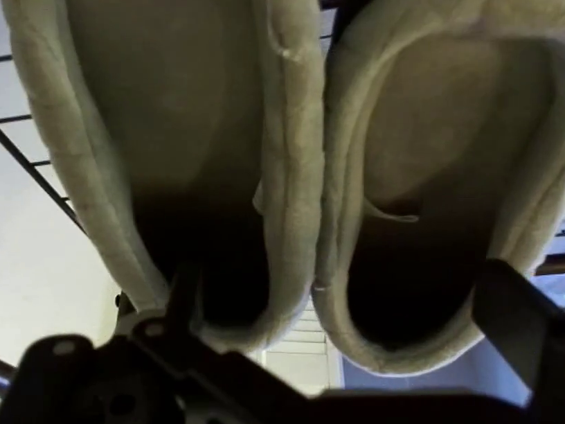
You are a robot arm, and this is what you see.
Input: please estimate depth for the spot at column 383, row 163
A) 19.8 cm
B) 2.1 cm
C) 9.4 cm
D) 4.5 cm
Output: A
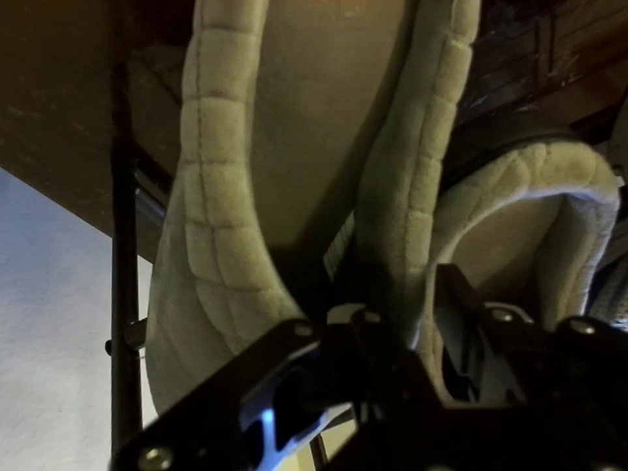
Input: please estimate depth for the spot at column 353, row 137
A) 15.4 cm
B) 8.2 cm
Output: A
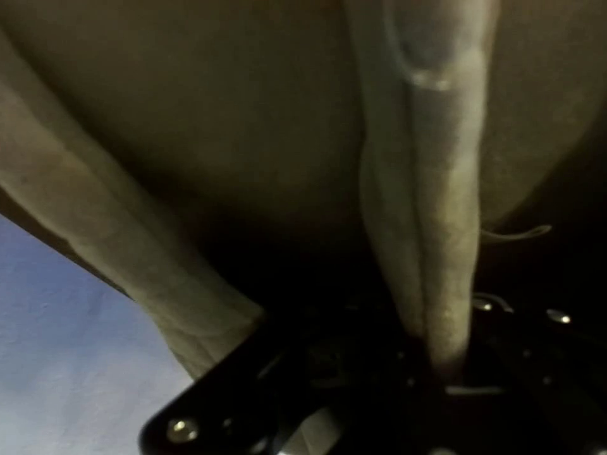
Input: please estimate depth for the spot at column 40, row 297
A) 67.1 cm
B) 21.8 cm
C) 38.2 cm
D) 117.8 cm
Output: A
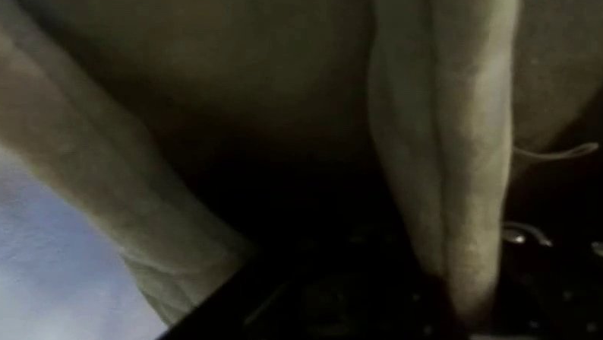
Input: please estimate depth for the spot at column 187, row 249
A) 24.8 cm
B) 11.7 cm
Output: B
